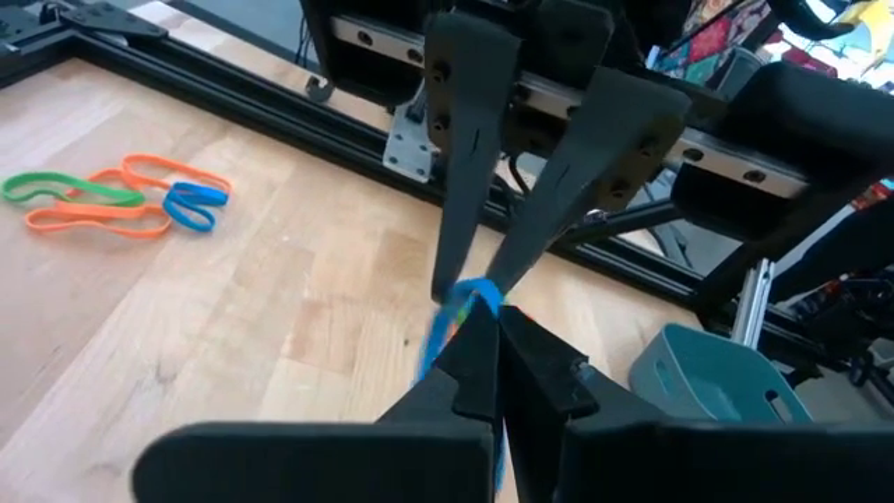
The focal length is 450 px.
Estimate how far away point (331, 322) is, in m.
0.318
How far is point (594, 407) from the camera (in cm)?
6.1
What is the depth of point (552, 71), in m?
0.151
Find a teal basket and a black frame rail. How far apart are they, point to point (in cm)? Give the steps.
Teal basket: at (703, 376), depth ≈ 46.2 cm
Black frame rail: at (98, 34), depth ≈ 39.4 cm
Offset across the image ≈ 65.4 cm
Depth offset = 46.2 - 39.4 = 6.8 cm
Straight-line distance = sqrt(offset across the image^2 + depth offset^2) = sqrt(65.4^2 + 6.8^2) = 65.8 cm
